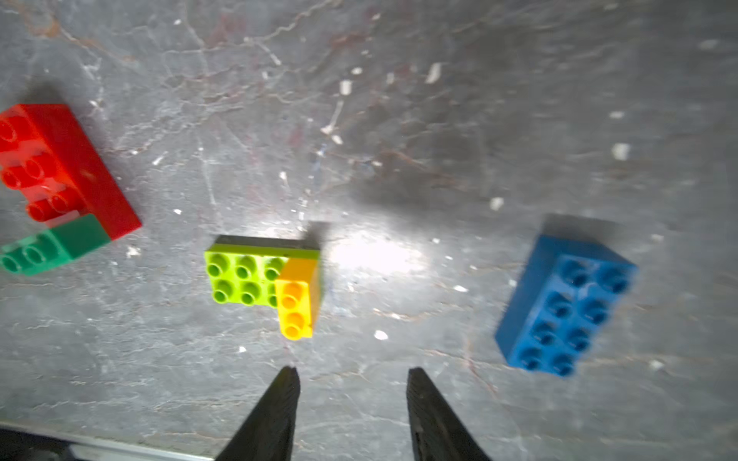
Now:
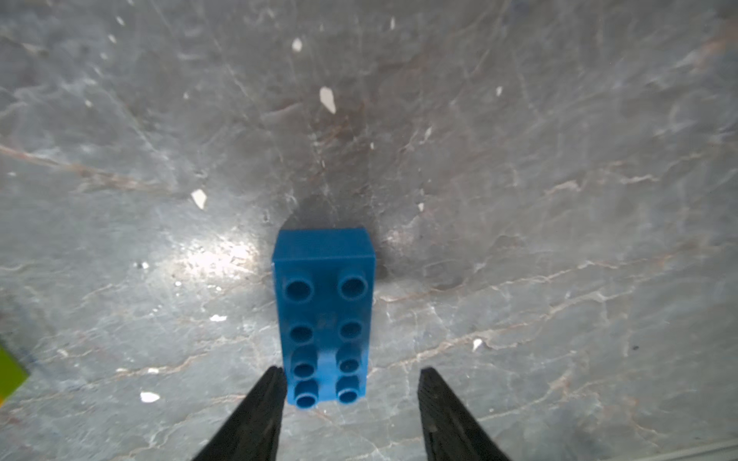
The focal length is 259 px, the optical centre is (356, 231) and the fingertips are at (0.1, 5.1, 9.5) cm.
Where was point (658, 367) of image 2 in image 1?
out of view
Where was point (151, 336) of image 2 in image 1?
[409, 290]
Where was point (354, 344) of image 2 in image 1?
[589, 331]
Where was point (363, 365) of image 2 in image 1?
[586, 350]
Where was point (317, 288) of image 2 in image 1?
[594, 282]
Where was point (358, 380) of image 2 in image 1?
[572, 361]
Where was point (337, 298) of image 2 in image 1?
[603, 292]
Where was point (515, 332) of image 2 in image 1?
[698, 366]
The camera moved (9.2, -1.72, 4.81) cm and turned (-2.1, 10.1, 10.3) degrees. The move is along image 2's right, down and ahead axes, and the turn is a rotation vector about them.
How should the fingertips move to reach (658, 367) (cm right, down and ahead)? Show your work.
In image 1: out of view, so can't triangulate
Estimated depth ≈ 16.4 cm
Right of the camera ≈ 19.2 cm
Down from the camera ≈ 8.0 cm
From the fingertips = (right, down, depth) - fingertips = (19.2, 8.0, 16.4) - (0.1, 5.1, 9.5) = (19.1, 2.9, 6.9) cm
Between the fingers? no
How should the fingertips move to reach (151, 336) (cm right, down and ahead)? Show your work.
In image 1: (409, 290)
Lens distortion: small
Corrected for the turn = (409, 290) rotated by (2.1, -10.1, -10.3) degrees = (371, 273)
Shift in x = 371 - 151 = 220 px
Pixels from centre = 371 - 356 = 15 px
Depth = (focal length × move right - pixels from centre × move ahead) / shift = (259 × 9.2 - 15 × 4.81) / 220 = (2382.8 - 72.15) / 220 = 2310.65 / 220 = 10.5 cm
Right of the camera ≈ -8.3 cm
Down from the camera ≈ 4.0 cm
From the fingertips = (right, down, depth) - fingertips = (-8.3, 4.0, 10.5) - (0.1, 5.1, 9.5) = (-8.4, -1.1, 1.0) cm
Between the fingers? no
